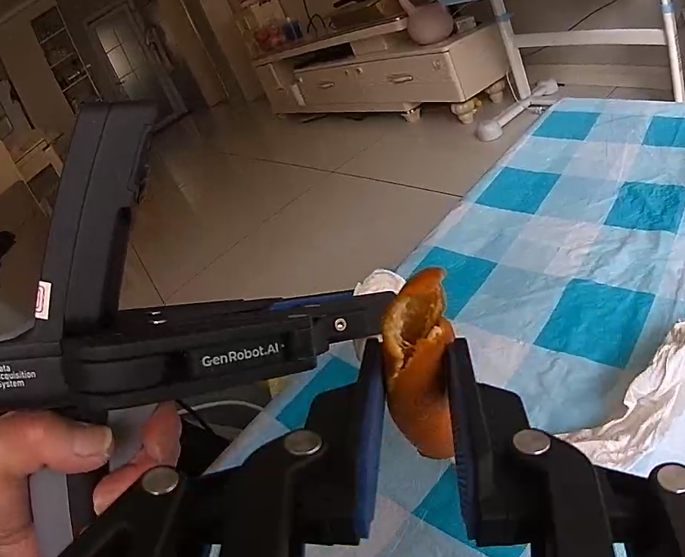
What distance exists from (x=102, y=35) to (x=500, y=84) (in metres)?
4.633

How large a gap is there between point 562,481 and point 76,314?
14.1 centimetres

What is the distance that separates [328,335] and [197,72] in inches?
192.64

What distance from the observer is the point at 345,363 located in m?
0.287

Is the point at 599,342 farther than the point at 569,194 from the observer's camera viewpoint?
No

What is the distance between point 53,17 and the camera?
3741 mm

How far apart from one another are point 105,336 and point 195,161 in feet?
9.881

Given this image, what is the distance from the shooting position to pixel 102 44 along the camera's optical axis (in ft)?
13.769

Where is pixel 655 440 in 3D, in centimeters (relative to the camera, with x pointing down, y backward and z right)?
(7.3, -15.5, 12.8)

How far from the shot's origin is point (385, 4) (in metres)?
1.504

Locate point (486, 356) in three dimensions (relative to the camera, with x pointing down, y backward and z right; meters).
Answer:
(0.044, -0.245, 0.078)

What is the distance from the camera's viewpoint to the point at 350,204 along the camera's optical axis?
1443 mm

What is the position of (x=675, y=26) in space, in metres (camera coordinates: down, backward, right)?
(-0.668, -0.861, 0.864)

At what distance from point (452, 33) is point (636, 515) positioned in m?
1.714

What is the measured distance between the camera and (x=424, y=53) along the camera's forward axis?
4.740 ft

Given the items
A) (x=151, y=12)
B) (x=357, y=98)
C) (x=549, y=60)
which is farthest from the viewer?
(x=151, y=12)

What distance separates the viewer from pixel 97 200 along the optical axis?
13.5 centimetres

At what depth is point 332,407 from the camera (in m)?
0.094

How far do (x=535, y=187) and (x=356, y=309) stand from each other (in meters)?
0.224

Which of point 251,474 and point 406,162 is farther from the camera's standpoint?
point 406,162

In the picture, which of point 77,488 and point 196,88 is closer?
point 77,488

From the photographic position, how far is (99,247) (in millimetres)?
136

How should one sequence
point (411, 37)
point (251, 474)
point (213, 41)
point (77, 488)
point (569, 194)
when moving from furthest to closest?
point (213, 41) → point (411, 37) → point (569, 194) → point (77, 488) → point (251, 474)
